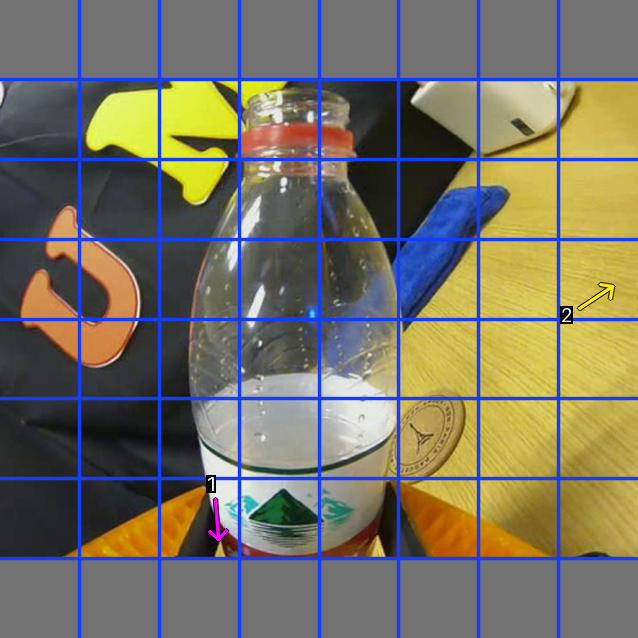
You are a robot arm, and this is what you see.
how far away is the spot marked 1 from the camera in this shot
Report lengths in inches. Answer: 5
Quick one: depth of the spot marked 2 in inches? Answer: 9
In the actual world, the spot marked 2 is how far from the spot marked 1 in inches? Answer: 11
